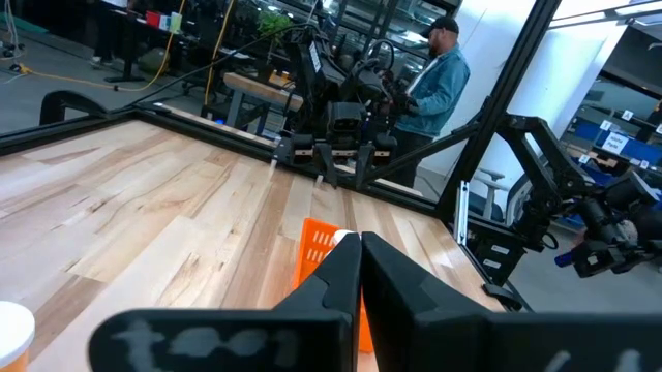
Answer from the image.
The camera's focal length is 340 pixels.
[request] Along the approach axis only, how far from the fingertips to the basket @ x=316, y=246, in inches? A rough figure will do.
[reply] 11
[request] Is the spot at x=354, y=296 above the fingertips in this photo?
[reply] no
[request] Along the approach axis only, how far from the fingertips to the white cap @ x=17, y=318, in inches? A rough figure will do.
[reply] 2
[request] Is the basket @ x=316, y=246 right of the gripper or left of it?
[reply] left
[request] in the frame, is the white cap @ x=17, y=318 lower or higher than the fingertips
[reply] lower
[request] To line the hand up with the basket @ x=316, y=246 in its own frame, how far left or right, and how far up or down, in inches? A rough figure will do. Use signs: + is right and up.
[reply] -1, -6
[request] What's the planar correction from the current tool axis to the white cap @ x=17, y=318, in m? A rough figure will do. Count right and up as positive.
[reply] -0.18, -0.07
